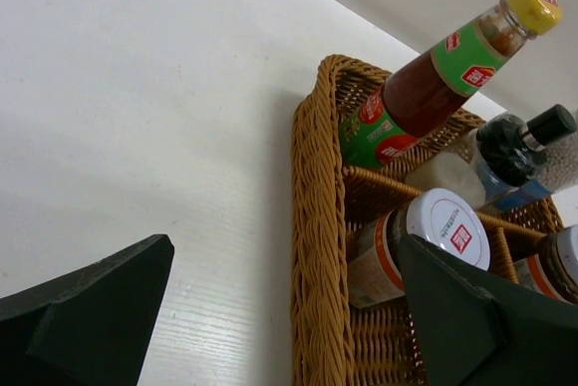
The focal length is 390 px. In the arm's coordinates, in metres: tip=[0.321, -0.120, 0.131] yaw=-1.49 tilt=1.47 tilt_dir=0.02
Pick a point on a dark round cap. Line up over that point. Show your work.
Dark round cap: pixel (554, 125)
Spot straight below the gripper: (188, 317)
Error right in the image ~ 0.205 m
Error up in the image ~ 0.133 m
Image right, in the arm's axes = (cos(yaw), sin(yaw)) = (cos(-1.49), sin(-1.49)) = (0.081, -0.997)
Image up, in the arm's axes = (-sin(yaw), cos(yaw)) = (0.997, 0.081)
Move = error right * image right + error up * image up = 0.205 * (0.081, -0.997) + 0.133 * (0.997, 0.081) = (0.149, -0.194) m
Target = tip + move = (0.321, -0.120) + (0.149, -0.194) = (0.470, -0.314) m
Length of the move = sqrt(0.149**2 + (-0.194)**2) = 0.245 m
Lined up before the move (within 0.02 m)? 0.245 >= 0.02, so no
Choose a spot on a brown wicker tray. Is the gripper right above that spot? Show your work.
Brown wicker tray: pixel (348, 349)
Spot straight below the gripper: (188, 317)
Error right in the image ~ 0.074 m
Error up in the image ~ -0.021 m
Image right, in the arm's axes = (cos(yaw), sin(yaw)) = (cos(-1.49), sin(-1.49)) = (0.081, -0.997)
Image up, in the arm's axes = (-sin(yaw), cos(yaw)) = (0.997, 0.081)
Move = error right * image right + error up * image up = 0.074 * (0.081, -0.997) + (-0.021) * (0.997, 0.081) = (-0.015, -0.075) m
Target = tip + move = (0.321, -0.120) + (-0.015, -0.075) = (0.306, -0.195) m
Length of the move = sqrt((-0.015)**2 + (-0.075)**2) = 0.076 m
Lined up (within 0.02 m)? 0.076 >= 0.02, so no
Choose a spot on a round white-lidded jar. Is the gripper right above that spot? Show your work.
Round white-lidded jar: pixel (438, 214)
Spot straight below the gripper: (188, 317)
Error right in the image ~ 0.113 m
Error up in the image ~ 0.053 m
Image right, in the arm's axes = (cos(yaw), sin(yaw)) = (cos(-1.49), sin(-1.49)) = (0.081, -0.997)
Image up, in the arm's axes = (-sin(yaw), cos(yaw)) = (0.997, 0.081)
Move = error right * image right + error up * image up = 0.113 * (0.081, -0.997) + 0.053 * (0.997, 0.081) = (0.062, -0.108) m
Target = tip + move = (0.321, -0.120) + (0.062, -0.108) = (0.383, -0.228) m
Length of the move = sqrt(0.062**2 + (-0.108)**2) = 0.125 m
Lined up (within 0.02 m)? 0.125 >= 0.02, so no
